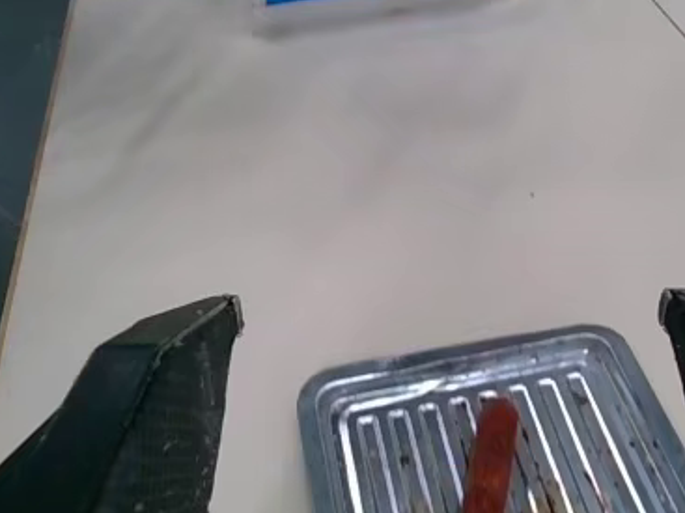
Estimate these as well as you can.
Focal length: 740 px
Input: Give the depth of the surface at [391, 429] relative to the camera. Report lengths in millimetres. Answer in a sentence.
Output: The surface at [391, 429] is at a depth of 268 mm.
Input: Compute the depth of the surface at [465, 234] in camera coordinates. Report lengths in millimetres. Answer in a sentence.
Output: In camera coordinates, the surface at [465, 234] has a depth of 334 mm.
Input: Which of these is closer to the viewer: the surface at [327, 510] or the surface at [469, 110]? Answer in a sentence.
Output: In the comparison between the surface at [327, 510] and the surface at [469, 110], the closer to the camera is the surface at [327, 510].
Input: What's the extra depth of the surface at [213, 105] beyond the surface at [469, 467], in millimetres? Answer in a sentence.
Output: The range offset of the surface at [213, 105] beyond the surface at [469, 467] is 151 mm.
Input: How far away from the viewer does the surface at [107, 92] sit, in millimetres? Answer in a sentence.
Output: The camera sees the surface at [107, 92] at a depth of 412 mm.
